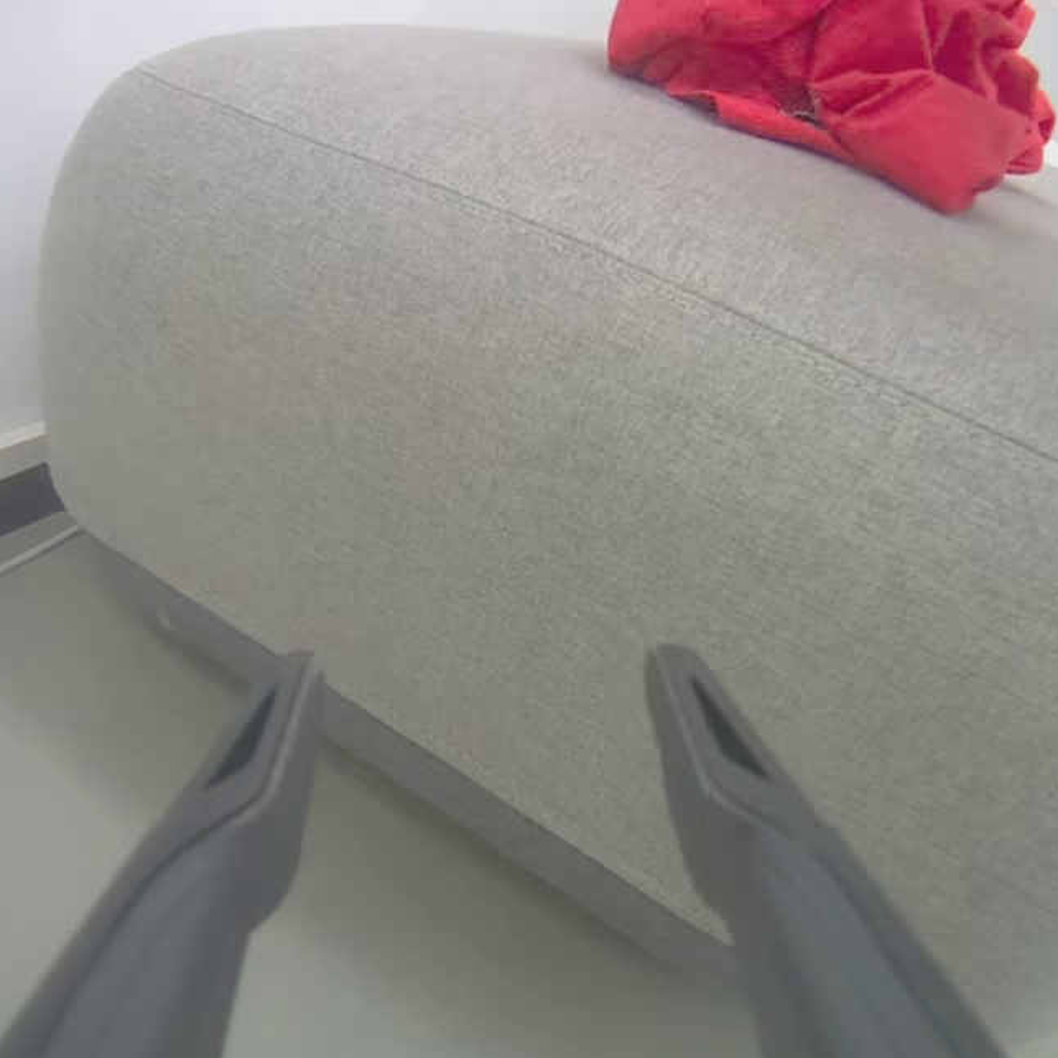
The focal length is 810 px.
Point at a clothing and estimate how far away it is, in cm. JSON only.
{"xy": [843, 68], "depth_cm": 30.3}
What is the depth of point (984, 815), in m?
0.24
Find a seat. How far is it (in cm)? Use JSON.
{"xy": [680, 446], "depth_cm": 24.2}
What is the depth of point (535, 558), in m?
0.27
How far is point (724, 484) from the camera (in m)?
0.24
